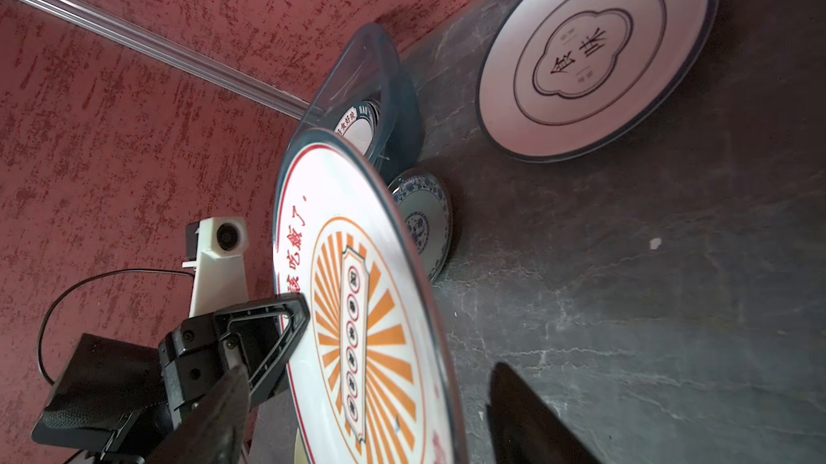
lateral gap from the gripper to the white plate near (600, 41) (millimeters; positive means right)	197
Wrist-cam up/down from the gripper axis toward the white plate near (600, 41)	up
the white plate near (600, 41) depth from viewpoint (millimeters)	270
